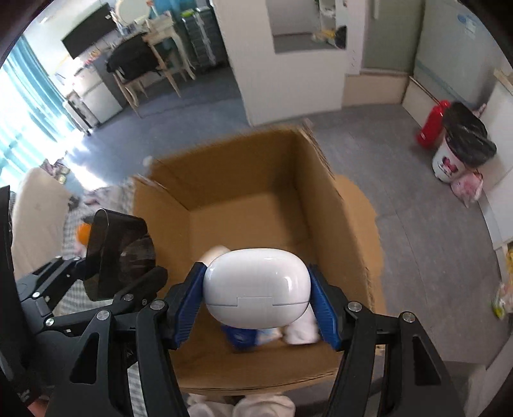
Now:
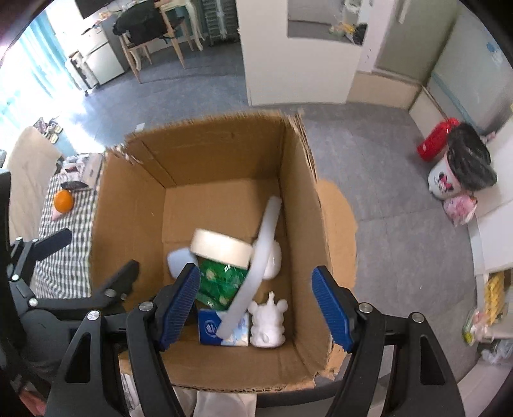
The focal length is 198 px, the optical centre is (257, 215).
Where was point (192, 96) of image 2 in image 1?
[194, 125]
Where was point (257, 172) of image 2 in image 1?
[276, 185]
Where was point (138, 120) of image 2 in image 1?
[144, 154]
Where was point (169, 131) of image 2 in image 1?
[191, 155]
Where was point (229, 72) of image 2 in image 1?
[225, 96]
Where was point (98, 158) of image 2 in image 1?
[117, 190]
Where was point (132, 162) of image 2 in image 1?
[157, 188]
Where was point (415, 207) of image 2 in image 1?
[425, 196]
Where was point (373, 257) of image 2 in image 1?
[393, 252]
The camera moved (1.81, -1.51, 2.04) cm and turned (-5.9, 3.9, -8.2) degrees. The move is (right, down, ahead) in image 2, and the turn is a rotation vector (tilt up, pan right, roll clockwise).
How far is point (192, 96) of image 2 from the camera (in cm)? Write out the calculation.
Same point in image 1: (194, 125)
Lens distortion: too large to triangulate
Estimated depth ≈ 112.8 cm
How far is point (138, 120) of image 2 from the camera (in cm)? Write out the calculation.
Same point in image 1: (144, 154)
Lens distortion: too large to triangulate
Estimated depth ≈ 110.4 cm
